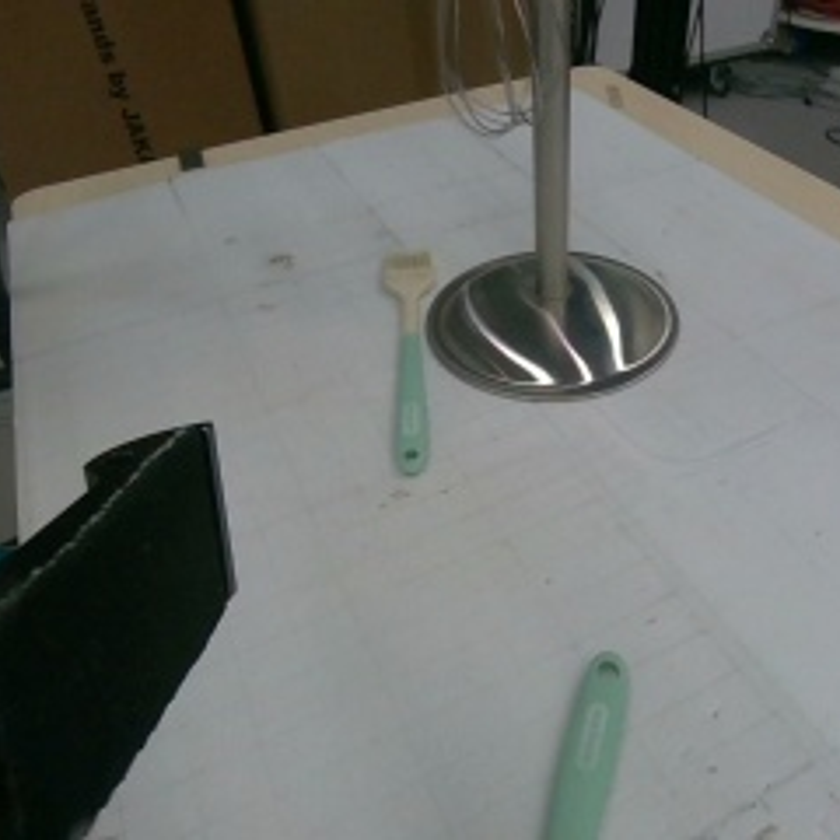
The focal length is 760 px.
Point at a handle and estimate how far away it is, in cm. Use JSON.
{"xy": [596, 722], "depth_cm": 26.2}
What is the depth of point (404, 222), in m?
0.547
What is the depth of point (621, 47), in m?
1.661
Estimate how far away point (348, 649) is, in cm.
29.4
